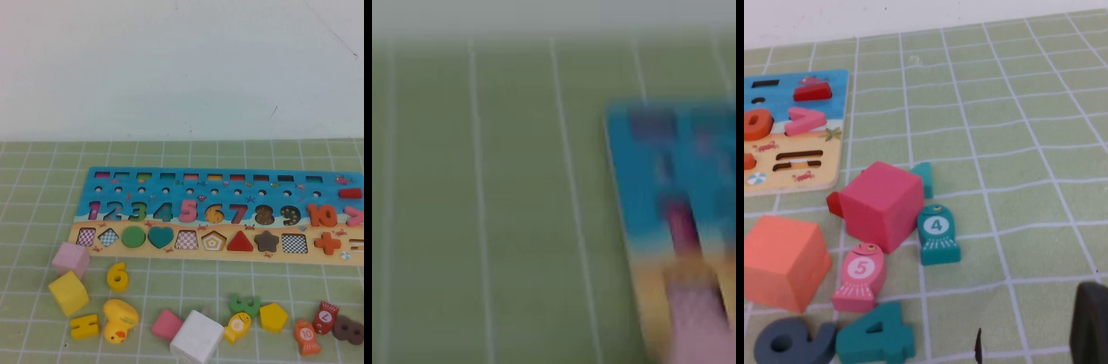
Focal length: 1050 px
Distance of point (546, 205) from the lens? Roughly is fine. Use a full sentence. Answer: The estimated depth of point (546, 205) from the camera is 55 cm.
Estimate how far from the lens point (518, 200) is. Roughly is fine. Tell me briefly. Answer: The camera depth at point (518, 200) is 55 cm.
Find the distance between point (565, 56) and the camera. Roughly is fine. Tell me briefly. Answer: Point (565, 56) is at a depth of 65 cm.
Can you tell how far point (646, 212) is from the camera? Roughly is fine. Tell me briefly. Answer: The camera's distance to point (646, 212) comes out to 54 cm.
